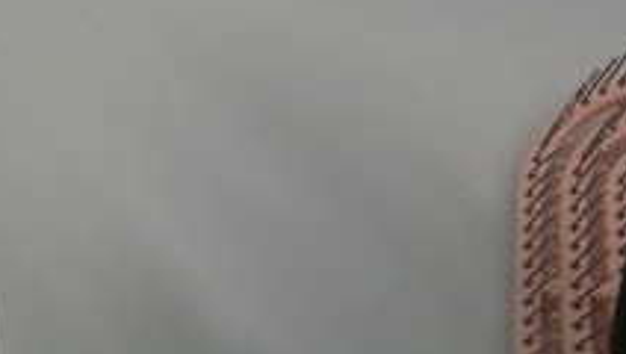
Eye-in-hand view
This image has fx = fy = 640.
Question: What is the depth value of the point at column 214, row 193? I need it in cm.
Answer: 17.4 cm

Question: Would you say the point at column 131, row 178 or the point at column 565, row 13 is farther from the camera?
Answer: the point at column 565, row 13

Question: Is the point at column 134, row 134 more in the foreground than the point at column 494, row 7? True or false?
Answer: true

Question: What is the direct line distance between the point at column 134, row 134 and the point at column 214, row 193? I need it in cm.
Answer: 3.2 cm

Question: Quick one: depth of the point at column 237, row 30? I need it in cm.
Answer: 20.5 cm

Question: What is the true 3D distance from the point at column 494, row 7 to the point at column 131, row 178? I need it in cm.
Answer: 12.6 cm

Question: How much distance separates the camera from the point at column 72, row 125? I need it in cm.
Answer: 18.4 cm

